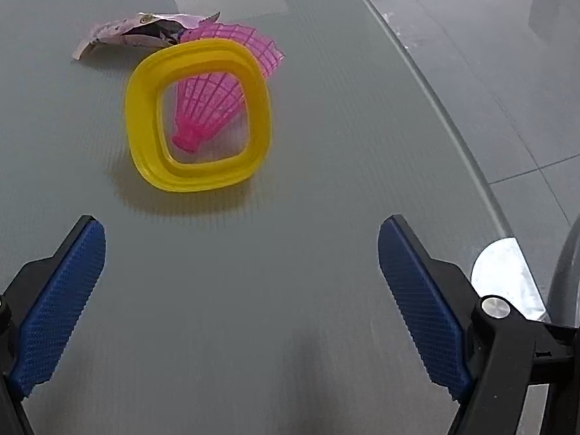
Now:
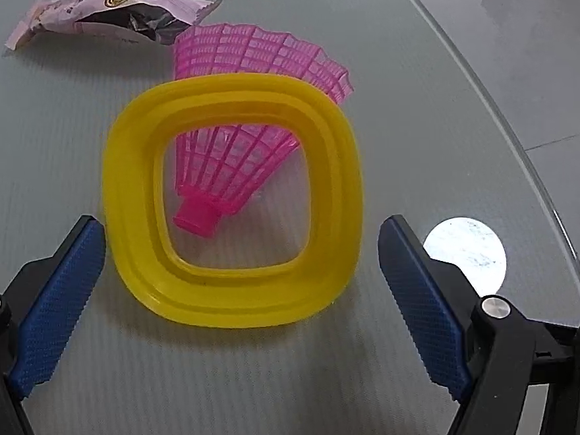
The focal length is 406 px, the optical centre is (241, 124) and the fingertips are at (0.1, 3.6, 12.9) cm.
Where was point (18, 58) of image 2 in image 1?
[82, 66]
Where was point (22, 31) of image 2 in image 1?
[84, 46]
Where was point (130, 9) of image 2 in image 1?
[158, 25]
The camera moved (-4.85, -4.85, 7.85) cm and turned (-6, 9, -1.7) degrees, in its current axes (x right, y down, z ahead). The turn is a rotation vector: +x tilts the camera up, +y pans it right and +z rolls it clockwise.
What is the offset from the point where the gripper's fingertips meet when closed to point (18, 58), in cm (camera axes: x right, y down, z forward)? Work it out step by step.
Match in image 1: (82, 66)
Lens distortion: large, but it mostly cancels out here
With the camera's turn undone = (82, 66) rotated by (6, -9, 1.7) degrees = (1, 9)
Shift in y = 9 − 58 = -49 px
Pixels from centre = 9 − 124 = -115 px
Depth = (focal length × move down − pixels from centre × move ahead) / shift = (406 × (-4.85) − (-115) × 7.85) / (-49) = (-1969.1 − (-902.75)) / (-49) = -1066.35 / (-49) = 21.8 cm
Right of the camera ≈ -13.6 cm
Down from the camera ≈ -4.1 cm
Offset = (right, down, depth) − fingertips = (-13.6, -4.1, 21.8) − (0.1, 3.6, 12.9) = (-13.7, -7.7, 8.9) cm
Between the fingers? no
